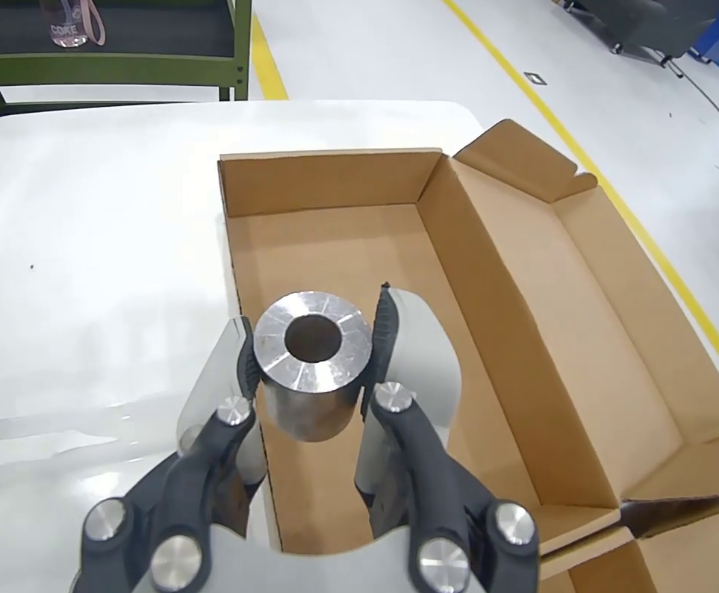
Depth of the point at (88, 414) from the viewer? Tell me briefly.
9.0 inches or so.

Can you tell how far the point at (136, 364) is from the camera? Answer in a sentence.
It's roughly 10.0 inches from the lens.

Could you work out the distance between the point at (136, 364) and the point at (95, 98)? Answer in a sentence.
My estimate is 49.9 inches.

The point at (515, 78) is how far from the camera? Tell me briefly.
Depth: 78.1 inches.

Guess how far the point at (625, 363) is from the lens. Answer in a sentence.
That's 14.0 inches.

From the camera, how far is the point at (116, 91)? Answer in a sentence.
It's 43.1 inches away.

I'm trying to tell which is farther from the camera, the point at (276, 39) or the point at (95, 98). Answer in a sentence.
That's the point at (276, 39).

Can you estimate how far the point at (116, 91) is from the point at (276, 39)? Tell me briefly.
33.8 inches or so.

